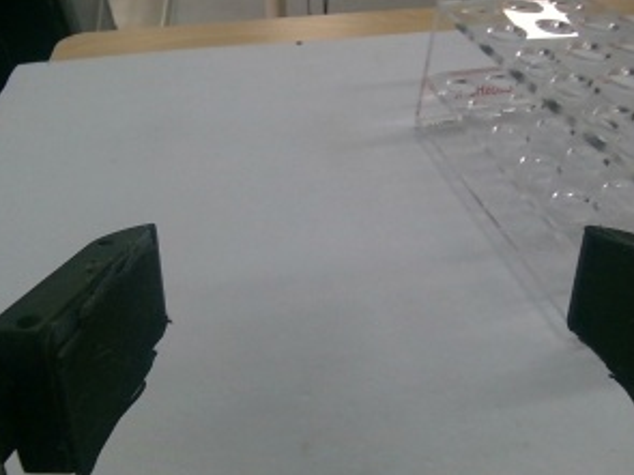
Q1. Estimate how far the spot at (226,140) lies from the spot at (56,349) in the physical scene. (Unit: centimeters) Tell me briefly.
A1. Measured in 3D, the distance from the spot at (56,349) to the spot at (226,140) is 21.6 cm.

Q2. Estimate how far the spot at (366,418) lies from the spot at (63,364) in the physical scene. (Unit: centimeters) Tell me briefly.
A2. Measured in 3D, the distance from the spot at (63,364) to the spot at (366,418) is 11.4 cm.

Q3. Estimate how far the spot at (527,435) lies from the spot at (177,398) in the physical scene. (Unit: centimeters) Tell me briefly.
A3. Measured in 3D, the distance from the spot at (177,398) to the spot at (527,435) is 11.7 cm.

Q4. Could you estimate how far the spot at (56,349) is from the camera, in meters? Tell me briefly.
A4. In camera coordinates, the spot at (56,349) has a depth of 0.061 m.

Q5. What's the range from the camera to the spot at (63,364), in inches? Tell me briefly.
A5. In this image, the depth of the spot at (63,364) is roughly 2.4 in.

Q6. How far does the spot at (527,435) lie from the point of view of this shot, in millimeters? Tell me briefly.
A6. The depth of the spot at (527,435) is 151 mm.

